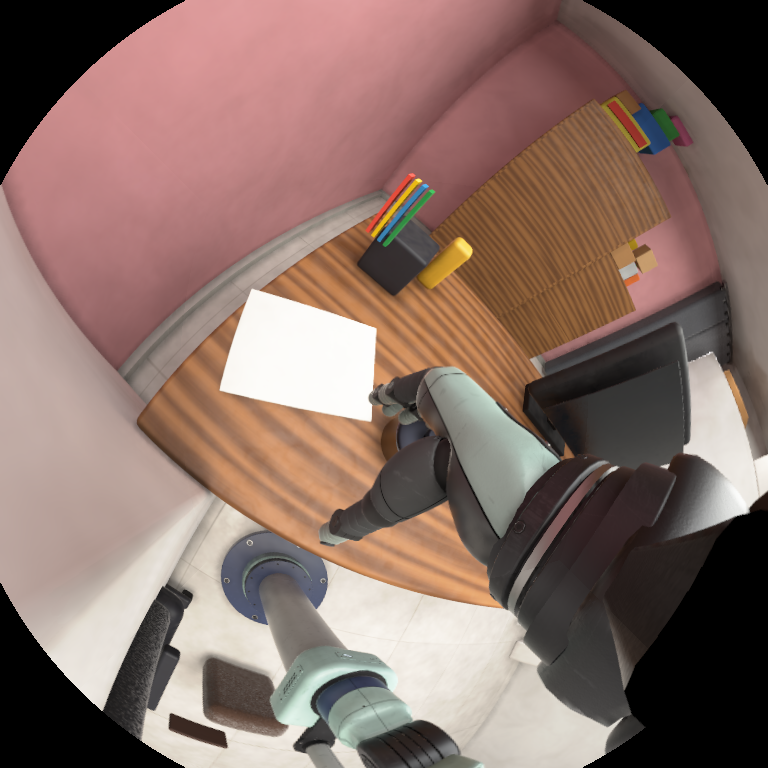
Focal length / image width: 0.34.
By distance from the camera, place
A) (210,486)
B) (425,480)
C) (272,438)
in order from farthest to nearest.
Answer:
(272,438) → (210,486) → (425,480)

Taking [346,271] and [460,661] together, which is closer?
[346,271]

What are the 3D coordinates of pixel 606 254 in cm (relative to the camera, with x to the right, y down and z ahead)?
(150.5, -87.6, 114.7)

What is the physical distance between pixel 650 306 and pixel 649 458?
2.398 meters

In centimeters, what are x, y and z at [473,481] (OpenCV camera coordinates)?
(2.8, 3.1, 7.4)

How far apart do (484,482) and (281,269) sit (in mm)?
1591

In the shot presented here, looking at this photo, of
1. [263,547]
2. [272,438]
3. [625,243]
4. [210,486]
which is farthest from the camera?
[625,243]

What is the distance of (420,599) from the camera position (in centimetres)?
114.9

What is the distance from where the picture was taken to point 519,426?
87 millimetres

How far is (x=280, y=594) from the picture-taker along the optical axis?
1.959 feet

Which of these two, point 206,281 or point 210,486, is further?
point 206,281

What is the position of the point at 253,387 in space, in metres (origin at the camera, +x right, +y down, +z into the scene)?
(-0.214, 0.006, 0.391)

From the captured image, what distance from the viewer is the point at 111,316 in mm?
522

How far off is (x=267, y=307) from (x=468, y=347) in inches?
21.95

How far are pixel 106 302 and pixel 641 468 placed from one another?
1.092 m

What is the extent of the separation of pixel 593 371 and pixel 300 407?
70.2 cm

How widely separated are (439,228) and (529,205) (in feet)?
2.234

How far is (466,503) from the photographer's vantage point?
0.239 ft

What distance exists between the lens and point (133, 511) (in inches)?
3.09

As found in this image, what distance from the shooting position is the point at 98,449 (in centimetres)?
9.3

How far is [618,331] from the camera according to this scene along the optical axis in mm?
1949

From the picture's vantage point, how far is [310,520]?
1.228 ft

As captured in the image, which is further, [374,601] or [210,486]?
[374,601]
